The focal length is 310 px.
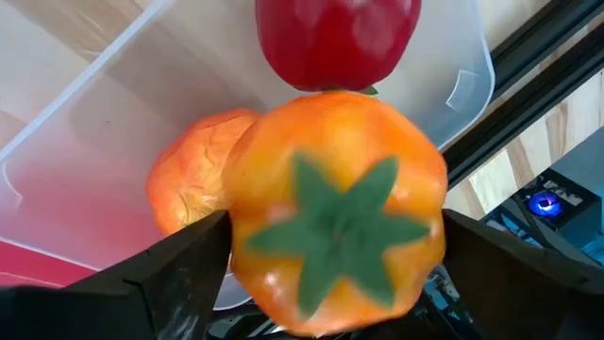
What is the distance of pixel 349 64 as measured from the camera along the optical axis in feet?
0.377

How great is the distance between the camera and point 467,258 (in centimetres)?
8.8

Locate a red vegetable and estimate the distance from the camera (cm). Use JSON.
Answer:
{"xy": [337, 38], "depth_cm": 10.7}

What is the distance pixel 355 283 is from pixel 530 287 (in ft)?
0.131

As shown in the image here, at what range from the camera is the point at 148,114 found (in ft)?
0.527

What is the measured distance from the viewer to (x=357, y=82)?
12.3 cm

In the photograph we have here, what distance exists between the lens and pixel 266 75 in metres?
0.170

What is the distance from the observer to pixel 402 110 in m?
0.216

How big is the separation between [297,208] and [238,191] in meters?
0.020

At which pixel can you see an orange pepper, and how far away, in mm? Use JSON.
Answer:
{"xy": [336, 208], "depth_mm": 82}

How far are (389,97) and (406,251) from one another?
14.4 centimetres

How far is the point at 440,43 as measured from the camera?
200 mm

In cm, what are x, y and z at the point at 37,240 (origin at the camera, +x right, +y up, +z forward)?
(-15.8, -4.0, 17.9)

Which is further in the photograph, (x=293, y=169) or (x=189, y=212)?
(x=189, y=212)

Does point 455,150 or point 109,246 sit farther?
point 455,150

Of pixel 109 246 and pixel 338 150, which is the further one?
pixel 109 246

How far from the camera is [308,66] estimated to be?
0.116 m

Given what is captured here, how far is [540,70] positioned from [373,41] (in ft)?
0.688

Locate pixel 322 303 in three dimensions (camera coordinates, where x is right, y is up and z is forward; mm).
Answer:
(5, -36, 83)
